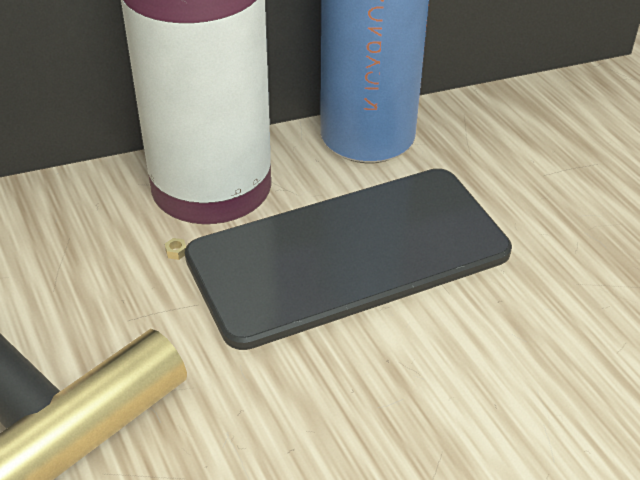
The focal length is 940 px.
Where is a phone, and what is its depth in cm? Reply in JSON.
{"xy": [342, 256], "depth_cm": 44.8}
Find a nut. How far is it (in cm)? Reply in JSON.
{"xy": [174, 245], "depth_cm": 46.1}
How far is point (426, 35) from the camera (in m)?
0.53
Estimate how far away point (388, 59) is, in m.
0.46
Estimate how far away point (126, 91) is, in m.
0.49
